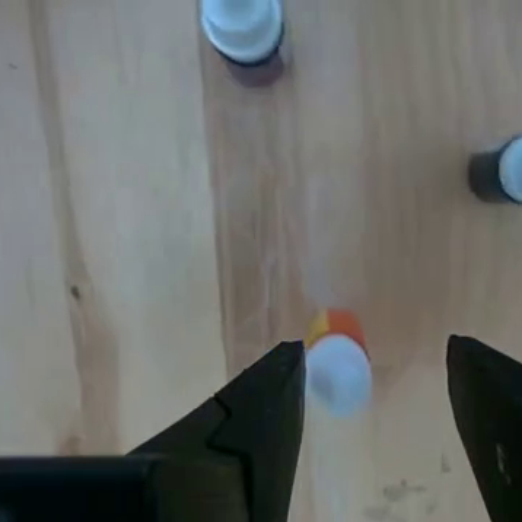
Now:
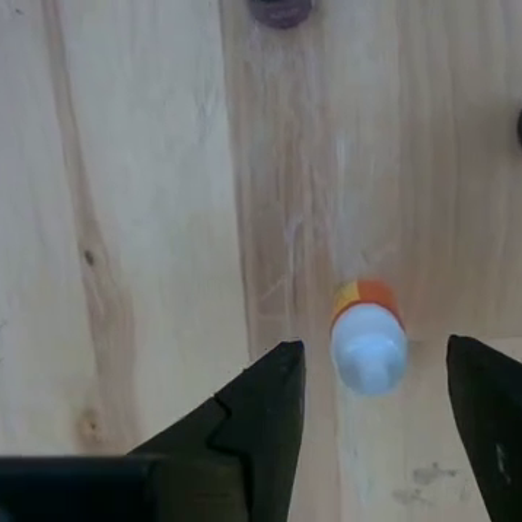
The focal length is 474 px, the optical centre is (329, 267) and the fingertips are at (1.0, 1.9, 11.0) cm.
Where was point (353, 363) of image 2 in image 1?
[324, 387]
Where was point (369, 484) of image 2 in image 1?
[341, 502]
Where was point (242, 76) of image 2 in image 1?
[221, 127]
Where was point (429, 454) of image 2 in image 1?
[398, 472]
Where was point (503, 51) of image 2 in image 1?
[454, 109]
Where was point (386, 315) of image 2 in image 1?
[353, 345]
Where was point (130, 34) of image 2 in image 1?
[119, 89]
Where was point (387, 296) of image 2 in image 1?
[354, 327]
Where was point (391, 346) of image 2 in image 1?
[357, 373]
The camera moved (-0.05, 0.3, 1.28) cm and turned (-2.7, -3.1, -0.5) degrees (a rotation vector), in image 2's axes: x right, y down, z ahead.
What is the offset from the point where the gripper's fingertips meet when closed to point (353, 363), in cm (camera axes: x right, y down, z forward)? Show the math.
Match in image 1: (324, 387)
Lens distortion: small
Without the rotation = (324, 387) rotated by (2.7, 3.1, 0.5) degrees = (349, 364)
Disparity in x = 349 - 353 = -4 px, too small to triangulate
Depth by eye ~ 10.0 cm
Right of the camera = (x - centre x) * depth / focal length = (353 - 329) * 10.0 / 474 = 0.5 cm
Down from the camera = (y - centre y) * depth / focal length = (363 - 267) * 10.0 / 474 = 2.0 cm
Offset = (right, down, depth) - fingertips = (0.5, 2.0, 10.0) - (1.0, 1.9, 11.0) = (-0.5, 0.1, -1.0) cm
Between the fingers? yes
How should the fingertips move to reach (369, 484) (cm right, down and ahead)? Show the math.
Match in image 1: (341, 502)
Lens distortion: small
Without the rotation = (341, 502) rotated by (2.7, 3.1, 0.5) degrees = (364, 476)
Disparity in y = 476 - 484 = -8 px, too small to triangulate
Depth by eye ~ 15.3 cm
Right of the camera = (x - centre x) * depth / focal length = (369 - 329) * 15.3 / 474 = 1.3 cm
Down from the camera = (y - centre y) * depth / focal length = (484 - 267) * 15.3 / 474 = 7.0 cm
Offset = (right, down, depth) - fingertips = (1.3, 7.0, 15.3) - (1.0, 1.9, 11.0) = (0.3, 5.1, 4.3) cm
Between the fingers? no
